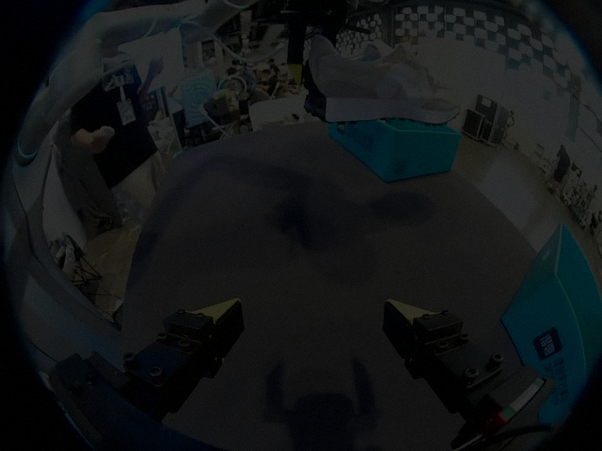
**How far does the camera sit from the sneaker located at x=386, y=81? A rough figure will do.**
18 cm

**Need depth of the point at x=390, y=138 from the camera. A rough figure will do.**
39 cm

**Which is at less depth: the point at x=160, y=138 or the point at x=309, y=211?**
the point at x=309, y=211

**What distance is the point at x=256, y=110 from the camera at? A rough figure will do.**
136 cm

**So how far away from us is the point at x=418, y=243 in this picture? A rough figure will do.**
33 cm

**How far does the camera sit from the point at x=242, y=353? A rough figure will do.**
21 cm

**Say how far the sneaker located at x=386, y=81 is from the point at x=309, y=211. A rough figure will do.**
27 cm

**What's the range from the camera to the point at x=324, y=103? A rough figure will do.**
21 cm

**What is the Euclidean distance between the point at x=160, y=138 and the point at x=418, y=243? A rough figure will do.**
482 cm

